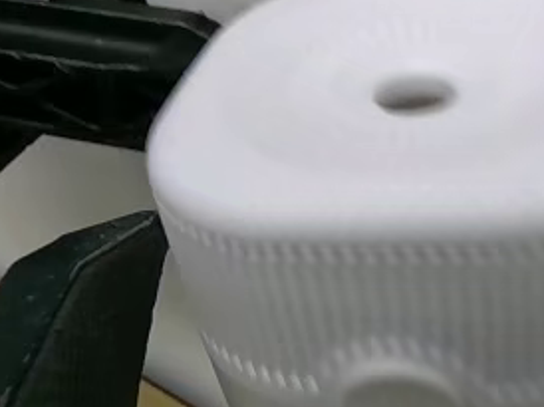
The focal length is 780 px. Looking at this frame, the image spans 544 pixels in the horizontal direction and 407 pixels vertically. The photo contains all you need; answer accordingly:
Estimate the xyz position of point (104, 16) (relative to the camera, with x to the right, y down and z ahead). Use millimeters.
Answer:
(-28, -31, 133)

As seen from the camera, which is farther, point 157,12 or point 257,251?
point 157,12

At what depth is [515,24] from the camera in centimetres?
9.6

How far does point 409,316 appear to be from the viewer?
0.245 feet

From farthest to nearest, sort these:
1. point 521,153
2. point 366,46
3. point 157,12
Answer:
1. point 157,12
2. point 366,46
3. point 521,153

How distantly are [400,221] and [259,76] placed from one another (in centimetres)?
3.4

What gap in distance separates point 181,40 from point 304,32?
0.031 metres

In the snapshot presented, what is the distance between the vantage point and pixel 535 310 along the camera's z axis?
7.4 cm

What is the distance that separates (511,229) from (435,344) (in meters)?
0.014

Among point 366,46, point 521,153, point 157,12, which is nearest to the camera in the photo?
point 521,153

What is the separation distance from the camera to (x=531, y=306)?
7.4 centimetres

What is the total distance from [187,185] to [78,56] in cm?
5.8

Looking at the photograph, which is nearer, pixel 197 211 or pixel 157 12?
pixel 197 211

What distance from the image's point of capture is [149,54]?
5.05 inches

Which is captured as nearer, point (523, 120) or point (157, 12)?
point (523, 120)

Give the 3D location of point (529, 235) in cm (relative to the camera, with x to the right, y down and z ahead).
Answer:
(2.4, 0.3, 7.0)

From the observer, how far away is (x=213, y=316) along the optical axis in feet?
0.287

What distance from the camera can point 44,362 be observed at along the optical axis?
0.228 ft

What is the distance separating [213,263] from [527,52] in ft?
0.147

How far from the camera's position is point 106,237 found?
3.30 inches

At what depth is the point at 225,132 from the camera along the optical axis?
0.088 m

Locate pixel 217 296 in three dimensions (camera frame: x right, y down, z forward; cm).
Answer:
(-0.6, 1.0, 8.5)
